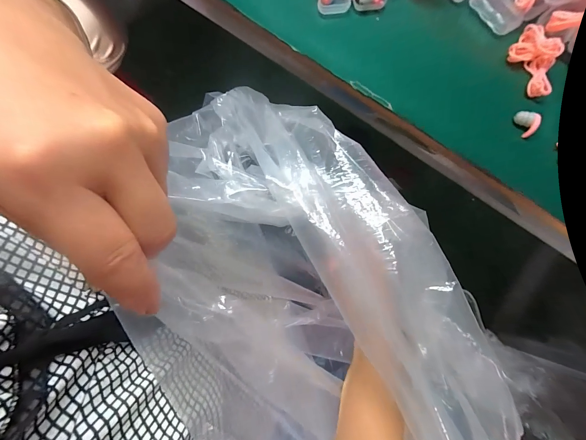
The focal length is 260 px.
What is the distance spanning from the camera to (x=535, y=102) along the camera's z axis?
0.910 feet

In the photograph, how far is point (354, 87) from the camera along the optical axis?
28.1cm

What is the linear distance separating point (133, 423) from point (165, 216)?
136 millimetres

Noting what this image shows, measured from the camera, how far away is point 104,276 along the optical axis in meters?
0.097

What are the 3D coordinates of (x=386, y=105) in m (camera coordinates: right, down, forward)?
(0.097, -0.119, 0.274)

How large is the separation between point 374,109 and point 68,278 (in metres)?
0.303

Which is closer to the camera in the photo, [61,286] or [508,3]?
[61,286]

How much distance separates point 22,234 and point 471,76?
0.432m

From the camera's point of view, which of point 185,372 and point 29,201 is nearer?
point 29,201

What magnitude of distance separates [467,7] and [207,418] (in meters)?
0.464

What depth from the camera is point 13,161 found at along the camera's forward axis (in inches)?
2.92

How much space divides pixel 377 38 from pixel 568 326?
1.028 m

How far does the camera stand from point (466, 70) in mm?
305

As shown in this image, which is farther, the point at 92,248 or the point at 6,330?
the point at 6,330

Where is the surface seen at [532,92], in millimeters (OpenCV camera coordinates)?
(241, -129, 267)

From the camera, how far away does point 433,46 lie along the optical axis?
1.016 ft

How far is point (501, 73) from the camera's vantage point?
290 mm

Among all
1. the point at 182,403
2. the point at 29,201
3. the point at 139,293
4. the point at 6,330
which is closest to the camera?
the point at 29,201

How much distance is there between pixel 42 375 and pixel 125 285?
93 mm

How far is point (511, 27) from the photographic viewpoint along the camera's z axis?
0.923ft

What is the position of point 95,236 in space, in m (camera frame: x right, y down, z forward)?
(-0.068, 0.006, 0.091)

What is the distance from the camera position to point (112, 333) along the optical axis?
0.161 meters

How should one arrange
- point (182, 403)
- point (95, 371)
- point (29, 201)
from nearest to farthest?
point (29, 201)
point (95, 371)
point (182, 403)
